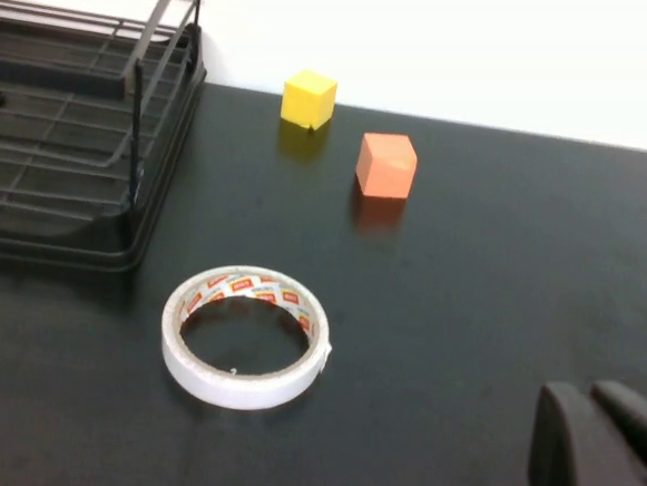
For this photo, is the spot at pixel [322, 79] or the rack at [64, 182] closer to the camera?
Comparing the spot at pixel [322, 79] with the rack at [64, 182], the nearer to the camera is the rack at [64, 182].
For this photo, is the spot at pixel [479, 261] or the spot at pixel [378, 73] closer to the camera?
Comparing the spot at pixel [479, 261] with the spot at pixel [378, 73], the nearer to the camera is the spot at pixel [479, 261].
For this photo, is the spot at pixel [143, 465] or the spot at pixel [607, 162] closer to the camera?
Comparing the spot at pixel [143, 465] with the spot at pixel [607, 162], the nearer to the camera is the spot at pixel [143, 465].
